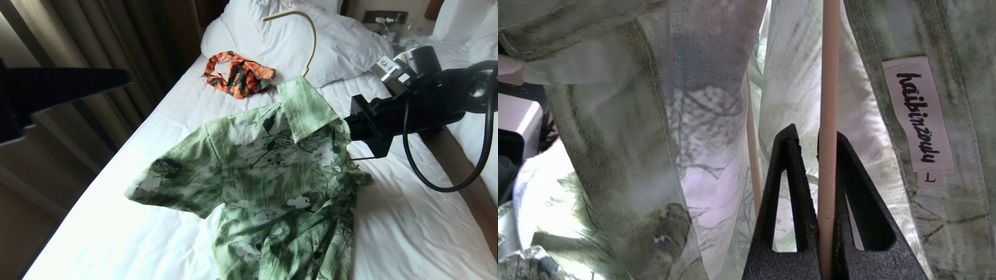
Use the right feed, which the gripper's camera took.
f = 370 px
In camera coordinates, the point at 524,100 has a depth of 53.4 centimetres.
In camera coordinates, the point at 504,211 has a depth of 46.6 centimetres.
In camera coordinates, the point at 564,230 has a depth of 37.2 centimetres.
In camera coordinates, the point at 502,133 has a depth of 50.0 centimetres.
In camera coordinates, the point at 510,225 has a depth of 43.0 centimetres.
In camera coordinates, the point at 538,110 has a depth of 53.1 centimetres.
